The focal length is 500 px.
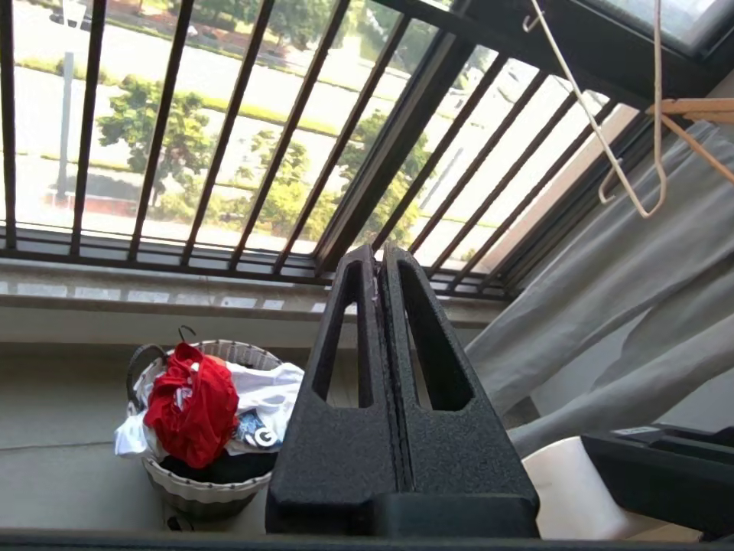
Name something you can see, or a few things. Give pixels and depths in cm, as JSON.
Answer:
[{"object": "laundry basket", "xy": [202, 490], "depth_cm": 95.5}]

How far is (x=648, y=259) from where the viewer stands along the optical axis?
102.1 centimetres

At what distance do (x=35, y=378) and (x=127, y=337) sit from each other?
0.827ft

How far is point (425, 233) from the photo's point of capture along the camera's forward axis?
5.476ft

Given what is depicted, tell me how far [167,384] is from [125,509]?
0.425 metres

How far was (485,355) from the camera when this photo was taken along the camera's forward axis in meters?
1.304

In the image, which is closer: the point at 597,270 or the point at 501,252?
the point at 597,270

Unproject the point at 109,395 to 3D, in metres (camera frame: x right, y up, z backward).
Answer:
(-0.718, -0.335, -1.325)

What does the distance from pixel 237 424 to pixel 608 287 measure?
837mm

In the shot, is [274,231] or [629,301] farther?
[274,231]

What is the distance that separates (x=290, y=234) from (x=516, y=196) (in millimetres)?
760

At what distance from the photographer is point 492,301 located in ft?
6.292

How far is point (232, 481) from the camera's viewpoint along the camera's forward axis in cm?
99.7

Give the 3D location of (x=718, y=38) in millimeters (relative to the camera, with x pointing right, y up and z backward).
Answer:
(865, 585, -1288)

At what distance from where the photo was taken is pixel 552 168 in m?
1.616

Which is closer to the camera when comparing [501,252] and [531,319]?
[531,319]

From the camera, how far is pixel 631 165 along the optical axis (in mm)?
1523

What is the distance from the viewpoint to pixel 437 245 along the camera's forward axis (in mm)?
1738
